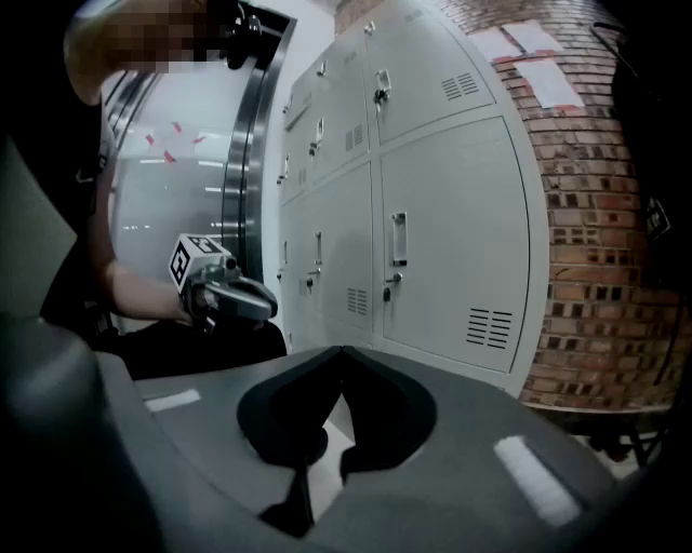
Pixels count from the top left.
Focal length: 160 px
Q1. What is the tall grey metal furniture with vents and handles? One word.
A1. Lockers

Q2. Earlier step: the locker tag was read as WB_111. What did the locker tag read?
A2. The locker tag read WB_111.

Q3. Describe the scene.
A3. A bank of pale grey metal compartments with handles and keys stands beside a brick wall with papers taped to it. On the left, a person in dark clothing is partly visible near a device with a black-and-white marker cube. The dark jaws of a gripper are in the foreground.

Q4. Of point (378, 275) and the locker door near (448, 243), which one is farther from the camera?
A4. Point (378, 275)

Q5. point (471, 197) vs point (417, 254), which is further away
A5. Point (417, 254)

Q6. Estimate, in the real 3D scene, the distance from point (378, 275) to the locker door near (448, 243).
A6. 160 millimetres

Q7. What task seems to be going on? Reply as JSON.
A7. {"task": "unclear, possibly working with the lockers using hand-held grippers"}

